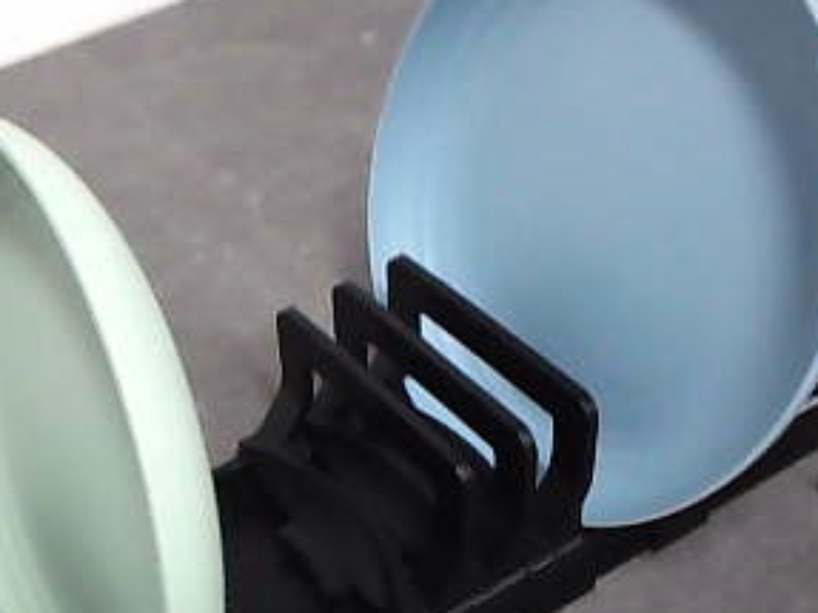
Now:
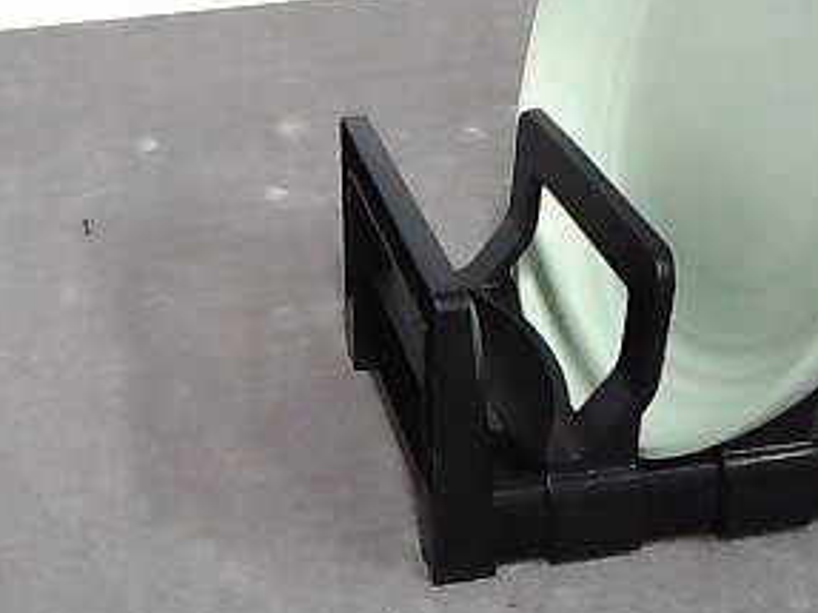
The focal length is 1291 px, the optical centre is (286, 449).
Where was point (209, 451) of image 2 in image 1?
out of view
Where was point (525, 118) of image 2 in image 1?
out of view
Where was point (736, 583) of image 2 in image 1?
out of view
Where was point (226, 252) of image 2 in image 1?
out of view
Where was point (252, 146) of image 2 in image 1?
out of view
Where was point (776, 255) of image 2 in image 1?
out of view
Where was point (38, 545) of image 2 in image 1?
out of view
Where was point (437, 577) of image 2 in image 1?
out of view
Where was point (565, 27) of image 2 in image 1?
out of view
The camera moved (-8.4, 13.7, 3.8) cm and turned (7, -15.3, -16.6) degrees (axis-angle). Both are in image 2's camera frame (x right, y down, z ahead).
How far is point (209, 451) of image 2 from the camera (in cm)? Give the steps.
In image 1: out of view, so can't triangulate
Depth by eye ≈ 36.6 cm
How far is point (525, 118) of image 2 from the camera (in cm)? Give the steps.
In image 1: out of view, so can't triangulate
Depth by eye ≈ 37.2 cm
